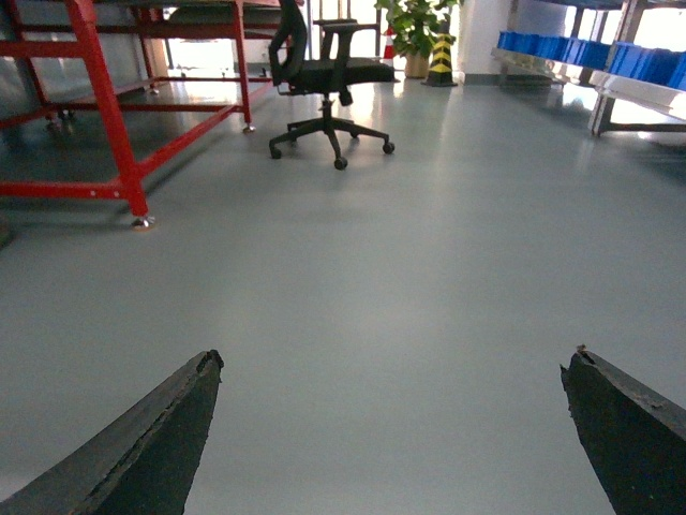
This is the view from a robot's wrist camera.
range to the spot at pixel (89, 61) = 119.5 cm
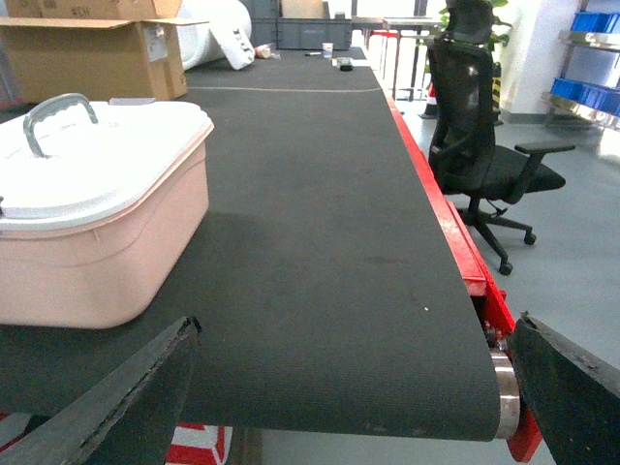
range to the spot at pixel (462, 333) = 39.8 cm
